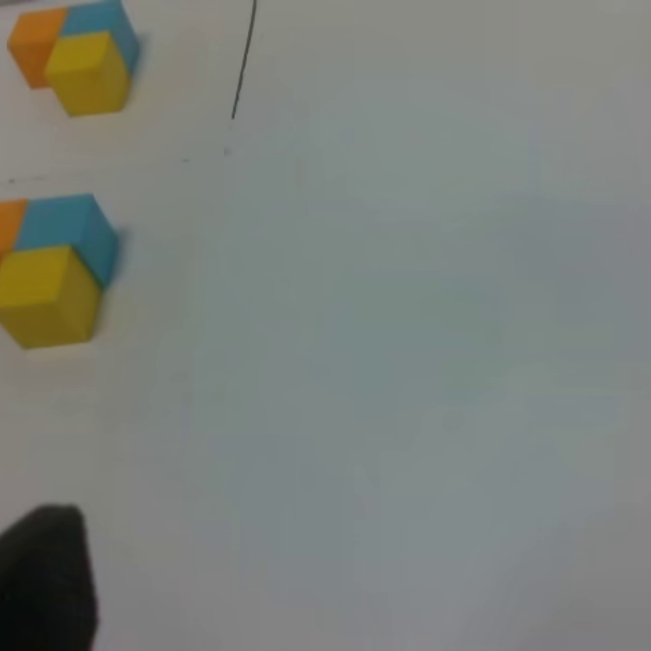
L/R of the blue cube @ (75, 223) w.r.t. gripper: left
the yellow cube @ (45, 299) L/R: left
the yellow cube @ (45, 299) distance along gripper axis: 29.8 cm
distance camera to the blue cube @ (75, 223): 45.3 cm
